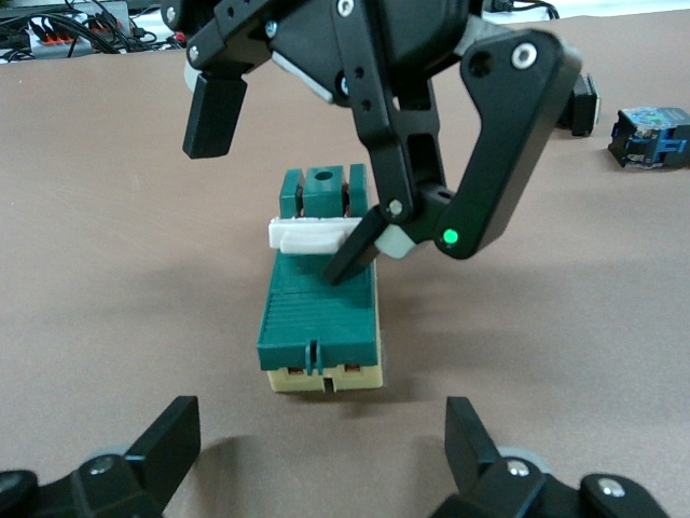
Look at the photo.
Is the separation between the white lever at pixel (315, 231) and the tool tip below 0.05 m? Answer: No
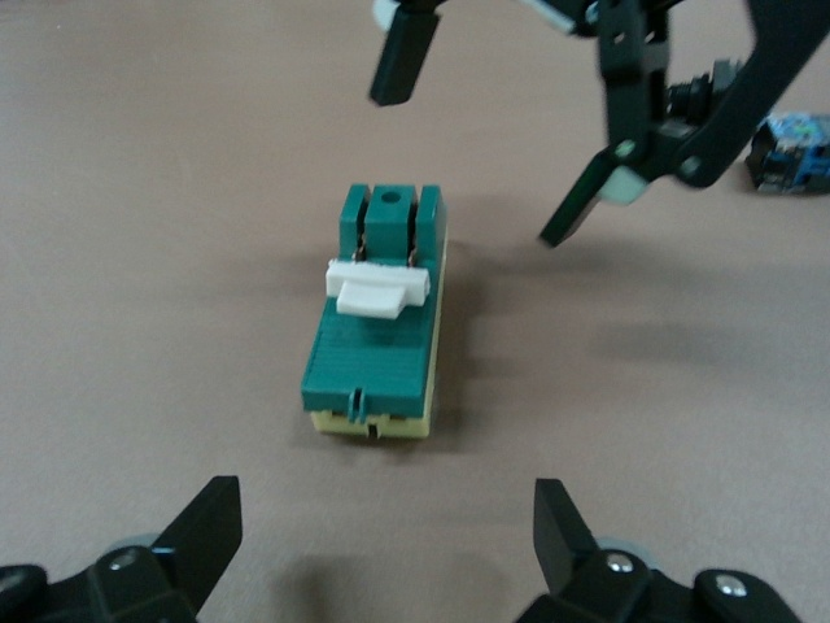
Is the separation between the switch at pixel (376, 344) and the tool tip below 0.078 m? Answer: Yes
